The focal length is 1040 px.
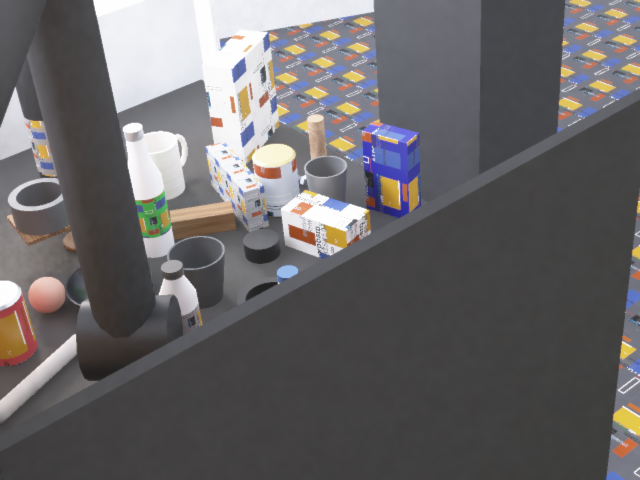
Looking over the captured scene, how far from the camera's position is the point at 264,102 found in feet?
6.563

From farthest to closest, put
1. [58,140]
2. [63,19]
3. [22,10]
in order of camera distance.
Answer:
1. [58,140]
2. [63,19]
3. [22,10]

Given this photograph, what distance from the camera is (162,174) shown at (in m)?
1.856

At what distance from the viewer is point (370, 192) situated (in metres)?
1.787

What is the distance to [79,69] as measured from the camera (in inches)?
42.63

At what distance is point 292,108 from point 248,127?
2095mm

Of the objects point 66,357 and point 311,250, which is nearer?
point 66,357

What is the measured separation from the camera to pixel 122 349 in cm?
127.7

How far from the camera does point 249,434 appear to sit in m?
1.112

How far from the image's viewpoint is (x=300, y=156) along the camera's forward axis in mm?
1979

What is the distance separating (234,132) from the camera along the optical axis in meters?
1.931

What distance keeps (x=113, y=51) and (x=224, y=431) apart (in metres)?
1.235

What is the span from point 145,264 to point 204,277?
318 mm

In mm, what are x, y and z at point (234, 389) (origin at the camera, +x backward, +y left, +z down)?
(-1067, 88, 154)

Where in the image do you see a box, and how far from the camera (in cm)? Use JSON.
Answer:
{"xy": [323, 224], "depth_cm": 165.4}

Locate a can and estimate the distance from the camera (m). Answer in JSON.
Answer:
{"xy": [277, 176], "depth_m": 1.758}

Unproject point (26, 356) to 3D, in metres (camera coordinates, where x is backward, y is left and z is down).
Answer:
(-1.537, 0.435, 0.173)

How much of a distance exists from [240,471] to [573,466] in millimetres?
732

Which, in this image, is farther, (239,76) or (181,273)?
(239,76)
